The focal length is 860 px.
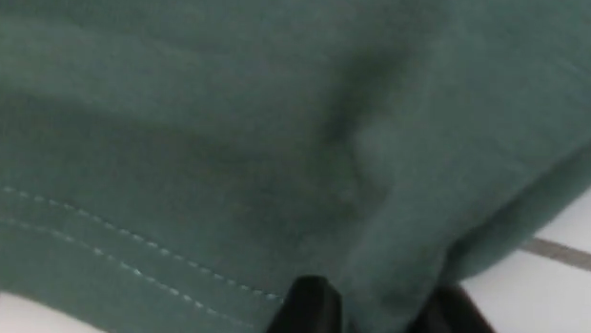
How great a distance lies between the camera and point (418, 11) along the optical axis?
106mm

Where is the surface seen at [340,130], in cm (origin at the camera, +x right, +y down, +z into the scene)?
(0.6, -0.5, 11.7)

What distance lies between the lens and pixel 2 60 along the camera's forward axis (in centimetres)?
11.6

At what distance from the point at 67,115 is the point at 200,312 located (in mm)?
36

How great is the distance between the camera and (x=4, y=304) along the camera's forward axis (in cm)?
14.7

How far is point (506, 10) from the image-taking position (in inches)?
4.02

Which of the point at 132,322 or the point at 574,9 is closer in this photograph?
the point at 574,9

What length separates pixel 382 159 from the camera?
113mm

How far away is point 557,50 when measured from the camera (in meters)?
0.103

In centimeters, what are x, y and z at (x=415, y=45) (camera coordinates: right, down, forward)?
(1.5, -1.5, 10.8)

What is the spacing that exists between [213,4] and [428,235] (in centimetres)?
4.0

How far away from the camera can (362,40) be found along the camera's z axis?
109 millimetres

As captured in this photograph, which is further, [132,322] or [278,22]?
[132,322]

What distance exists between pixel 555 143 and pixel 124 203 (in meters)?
0.063

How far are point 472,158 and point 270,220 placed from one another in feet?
0.109

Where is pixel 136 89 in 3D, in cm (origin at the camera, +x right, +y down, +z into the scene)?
(-2.1, -1.0, 11.7)

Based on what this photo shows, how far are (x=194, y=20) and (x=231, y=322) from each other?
4.9 centimetres

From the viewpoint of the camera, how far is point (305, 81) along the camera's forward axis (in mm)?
114

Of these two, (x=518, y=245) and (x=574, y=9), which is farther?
(x=518, y=245)

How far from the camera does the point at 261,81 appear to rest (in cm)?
11.4
